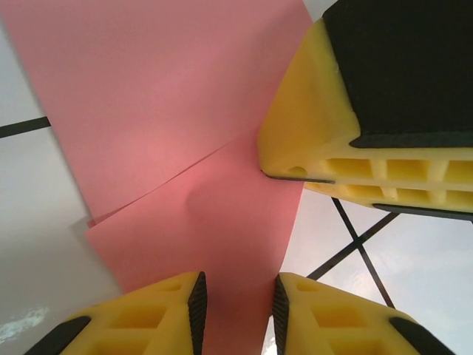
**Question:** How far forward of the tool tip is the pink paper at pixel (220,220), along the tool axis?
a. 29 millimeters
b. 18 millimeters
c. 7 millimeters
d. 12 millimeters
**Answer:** a

